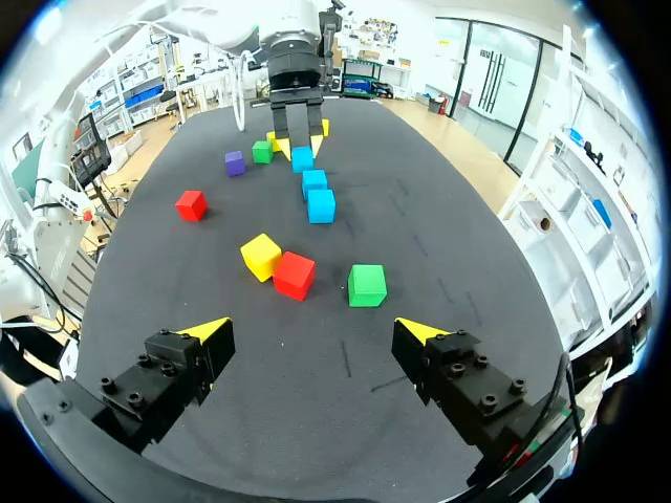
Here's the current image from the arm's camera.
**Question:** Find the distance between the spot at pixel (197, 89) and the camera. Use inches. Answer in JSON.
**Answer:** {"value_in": 73.4}

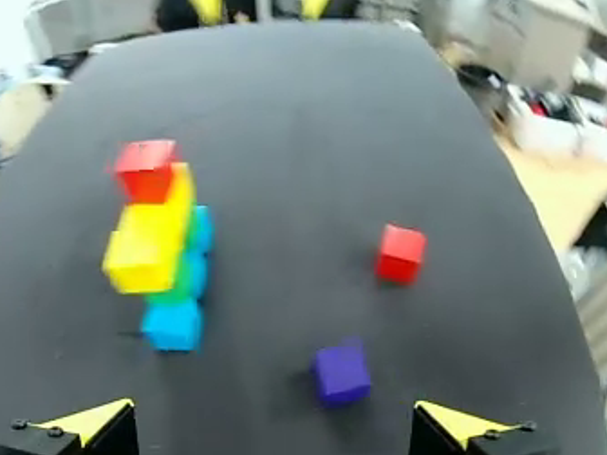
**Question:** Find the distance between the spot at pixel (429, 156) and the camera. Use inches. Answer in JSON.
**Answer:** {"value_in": 16.2}

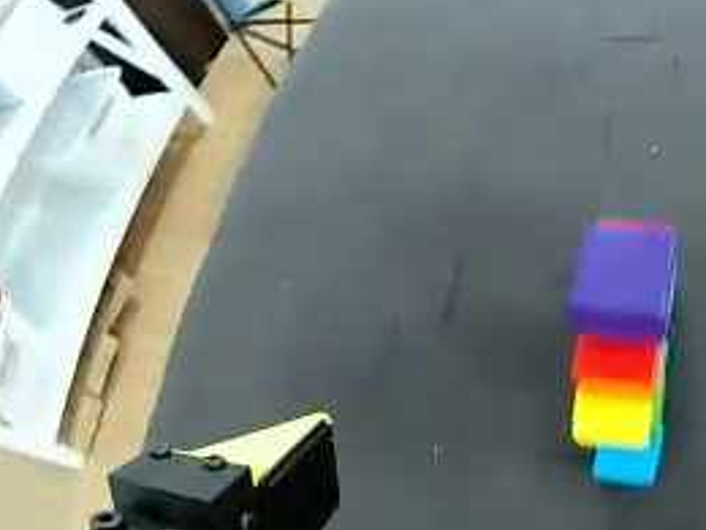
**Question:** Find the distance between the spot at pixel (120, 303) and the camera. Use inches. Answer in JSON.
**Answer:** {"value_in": 63.3}

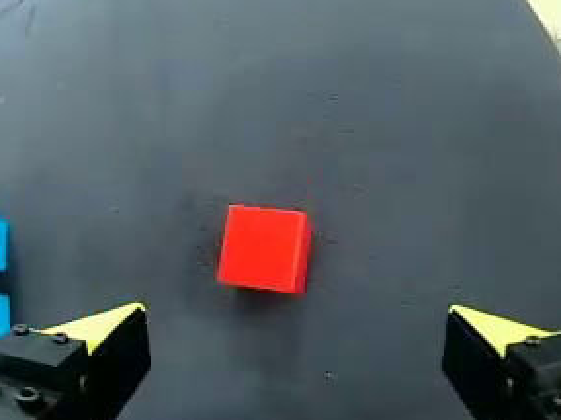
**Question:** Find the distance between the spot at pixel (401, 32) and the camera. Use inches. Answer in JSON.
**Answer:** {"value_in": 7.9}

